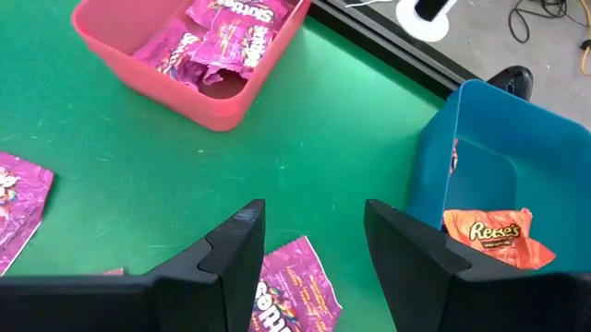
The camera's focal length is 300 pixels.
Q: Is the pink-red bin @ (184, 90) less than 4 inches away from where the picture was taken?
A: no
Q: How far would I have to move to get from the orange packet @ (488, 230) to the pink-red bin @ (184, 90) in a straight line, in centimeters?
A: About 26.4 centimeters.
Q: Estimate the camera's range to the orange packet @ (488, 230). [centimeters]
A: Roughly 25.2 centimeters.
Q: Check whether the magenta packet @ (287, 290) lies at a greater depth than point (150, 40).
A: no
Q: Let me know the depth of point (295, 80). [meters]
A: 0.292 meters from the camera.
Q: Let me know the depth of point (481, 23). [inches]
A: Roughly 66.3 inches from the viewpoint.
